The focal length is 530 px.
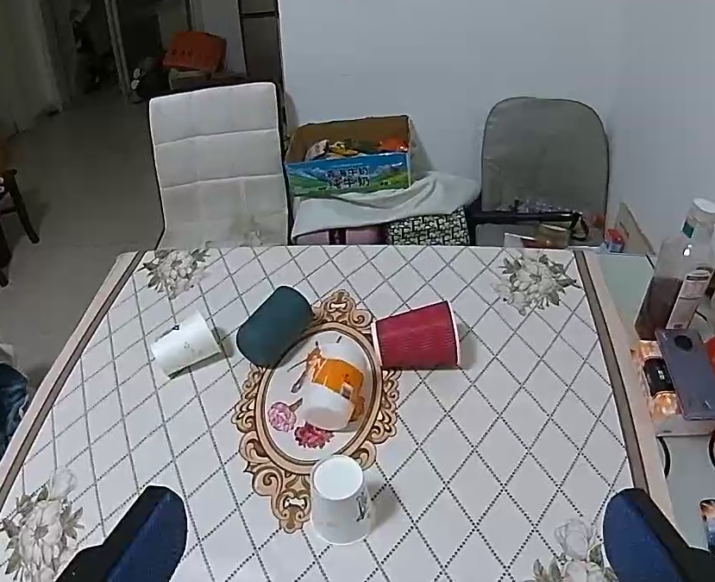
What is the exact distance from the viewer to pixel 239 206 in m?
1.613

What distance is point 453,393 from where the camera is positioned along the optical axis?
69.7 cm

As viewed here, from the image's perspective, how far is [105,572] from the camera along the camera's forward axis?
0.255 ft

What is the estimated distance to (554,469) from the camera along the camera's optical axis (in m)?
0.589

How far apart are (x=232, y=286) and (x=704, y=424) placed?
0.776 metres

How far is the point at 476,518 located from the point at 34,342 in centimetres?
200.9

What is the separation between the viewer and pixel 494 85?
4.818 ft

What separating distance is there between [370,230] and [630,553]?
1416mm

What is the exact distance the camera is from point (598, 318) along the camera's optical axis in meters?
0.796

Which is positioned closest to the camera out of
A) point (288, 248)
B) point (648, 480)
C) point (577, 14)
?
point (648, 480)

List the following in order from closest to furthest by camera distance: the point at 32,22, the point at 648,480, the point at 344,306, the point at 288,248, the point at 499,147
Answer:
the point at 648,480, the point at 344,306, the point at 288,248, the point at 499,147, the point at 32,22

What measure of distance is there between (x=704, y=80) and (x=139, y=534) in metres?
1.191

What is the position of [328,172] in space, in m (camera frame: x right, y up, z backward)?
(-0.084, 0.334, -1.467)

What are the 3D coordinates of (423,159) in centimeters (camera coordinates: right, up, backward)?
(20.3, 42.0, -164.3)

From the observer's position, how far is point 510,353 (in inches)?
29.49

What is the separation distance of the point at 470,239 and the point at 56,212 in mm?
2445

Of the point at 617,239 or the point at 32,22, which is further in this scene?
the point at 32,22

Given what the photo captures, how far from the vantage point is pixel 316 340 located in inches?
31.08

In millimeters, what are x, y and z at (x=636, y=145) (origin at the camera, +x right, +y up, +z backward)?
(757, 418, -1278)

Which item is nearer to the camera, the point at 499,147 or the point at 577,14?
the point at 577,14

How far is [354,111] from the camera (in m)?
1.581

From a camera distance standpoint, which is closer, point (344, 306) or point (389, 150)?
point (344, 306)

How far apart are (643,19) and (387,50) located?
2.399 ft
